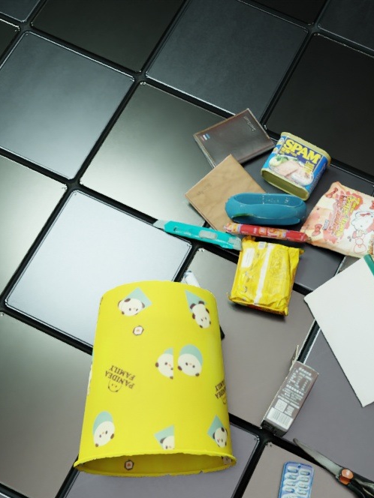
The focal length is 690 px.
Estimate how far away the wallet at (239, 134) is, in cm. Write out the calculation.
Opposite edges: (205, 157), (264, 129)
True size ≈ 12.0 cm
Apparent size = √((264 - 205)² + (157 - 129)²) = 65 px
Depth = focal length · true size / apparent size = 690 · 12.0 / 65 = 127.4 cm
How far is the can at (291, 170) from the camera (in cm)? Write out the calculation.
Opposite edges: (271, 152), (318, 179)
True size ≈ 9.9 cm
Apparent size = √((318 - 271)² + (179 - 152)²) = 54 px
Depth = focal length · true size / apparent size = 690 · 9.9 / 54 = 126.5 cm
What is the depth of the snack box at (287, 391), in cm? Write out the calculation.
Opposite edges: (299, 347), (262, 427)
True size ≈ 13.9 cm
Apparent size = √((299 - 262)² + (427 - 347)²) = 88 px
Depth = focal length · true size / apparent size = 690 · 13.9 / 88 = 109.0 cm
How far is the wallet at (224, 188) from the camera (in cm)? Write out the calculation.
Opposite edges: (200, 215), (247, 172)
True size ≈ 11.3 cm
Apparent size = √((247 - 200)² + (215 - 172)²) = 64 px
Depth = focal length · true size / apparent size = 690 · 11.3 / 64 = 121.8 cm
